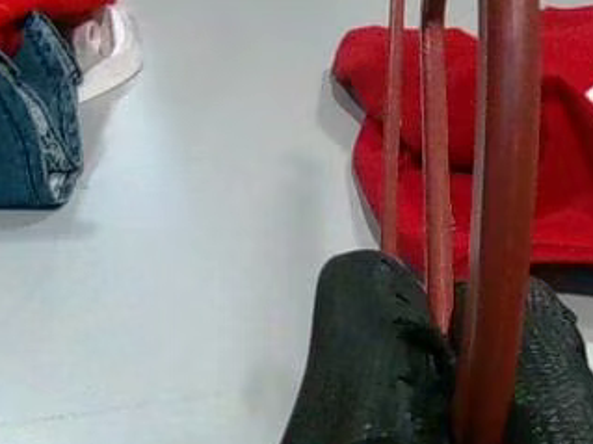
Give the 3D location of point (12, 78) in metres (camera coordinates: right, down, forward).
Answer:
(-0.123, -0.063, 0.342)

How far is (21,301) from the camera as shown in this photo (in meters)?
0.298

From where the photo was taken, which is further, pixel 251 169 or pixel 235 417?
pixel 251 169

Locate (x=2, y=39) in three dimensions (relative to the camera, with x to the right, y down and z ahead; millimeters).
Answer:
(-150, -94, 403)

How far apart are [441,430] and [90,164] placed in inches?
13.99

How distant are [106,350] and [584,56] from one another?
0.263 metres

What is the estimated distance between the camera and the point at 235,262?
31.7 centimetres

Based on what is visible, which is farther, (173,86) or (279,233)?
(173,86)

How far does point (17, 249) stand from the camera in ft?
1.075

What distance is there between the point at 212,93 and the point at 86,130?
0.083 metres

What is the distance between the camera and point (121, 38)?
0.517m

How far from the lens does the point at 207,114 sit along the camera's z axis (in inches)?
17.56

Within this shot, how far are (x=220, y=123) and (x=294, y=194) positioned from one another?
0.092 meters

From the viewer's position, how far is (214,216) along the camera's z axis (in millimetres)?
349

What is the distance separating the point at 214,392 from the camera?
254 mm

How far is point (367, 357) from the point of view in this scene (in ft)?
0.218

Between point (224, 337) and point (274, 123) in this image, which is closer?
point (224, 337)

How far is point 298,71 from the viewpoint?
505mm

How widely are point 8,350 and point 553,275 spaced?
0.681 ft

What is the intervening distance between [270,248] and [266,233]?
1.2cm

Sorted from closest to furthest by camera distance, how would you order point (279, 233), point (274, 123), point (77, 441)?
point (77, 441) < point (279, 233) < point (274, 123)

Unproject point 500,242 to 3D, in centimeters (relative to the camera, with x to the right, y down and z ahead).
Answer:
(1.5, 0.1, 5.4)

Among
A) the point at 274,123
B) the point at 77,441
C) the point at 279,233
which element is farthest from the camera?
the point at 274,123
